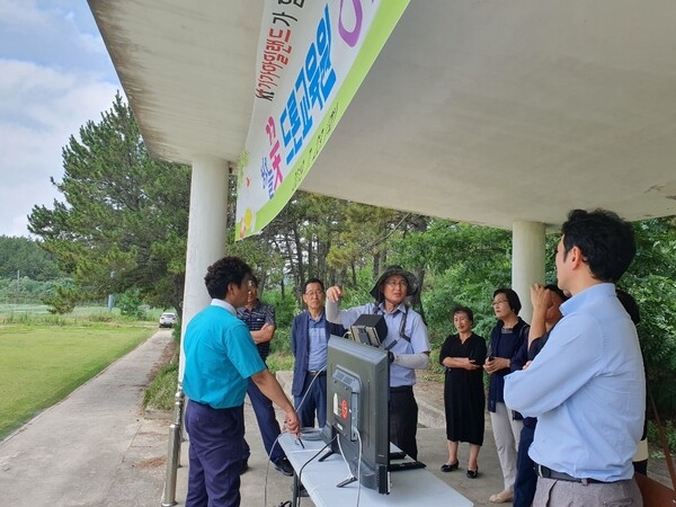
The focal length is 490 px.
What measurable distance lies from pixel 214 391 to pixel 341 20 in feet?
5.63

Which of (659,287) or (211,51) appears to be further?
(659,287)

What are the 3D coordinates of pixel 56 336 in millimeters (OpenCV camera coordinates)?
(-13307, 3920, 23297)

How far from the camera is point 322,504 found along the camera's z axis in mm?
1651

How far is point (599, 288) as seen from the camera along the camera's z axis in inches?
54.8

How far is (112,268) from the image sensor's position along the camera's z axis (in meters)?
10.5

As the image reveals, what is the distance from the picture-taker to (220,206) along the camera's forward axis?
4.98 metres

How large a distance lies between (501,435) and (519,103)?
2147 millimetres

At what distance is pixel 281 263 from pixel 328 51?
13.1 meters

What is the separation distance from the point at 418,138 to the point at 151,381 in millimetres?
11419

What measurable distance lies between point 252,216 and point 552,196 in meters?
2.61

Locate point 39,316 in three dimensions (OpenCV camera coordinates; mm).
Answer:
(-19263, 4042, 31812)

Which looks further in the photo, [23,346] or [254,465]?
[23,346]

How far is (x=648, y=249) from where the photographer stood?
19.0ft

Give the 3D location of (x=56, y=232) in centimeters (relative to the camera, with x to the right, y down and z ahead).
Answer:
(-813, -60, 1423)

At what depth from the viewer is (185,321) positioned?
4.79m

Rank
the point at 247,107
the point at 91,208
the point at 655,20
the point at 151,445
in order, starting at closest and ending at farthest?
the point at 655,20 < the point at 247,107 < the point at 151,445 < the point at 91,208

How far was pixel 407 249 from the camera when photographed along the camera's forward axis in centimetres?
745

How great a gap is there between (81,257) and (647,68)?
11.2 meters

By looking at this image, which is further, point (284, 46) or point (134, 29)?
point (134, 29)

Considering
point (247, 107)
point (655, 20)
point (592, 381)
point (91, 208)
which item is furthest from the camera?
point (91, 208)

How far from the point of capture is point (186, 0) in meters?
2.36

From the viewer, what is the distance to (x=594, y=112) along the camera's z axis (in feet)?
8.41
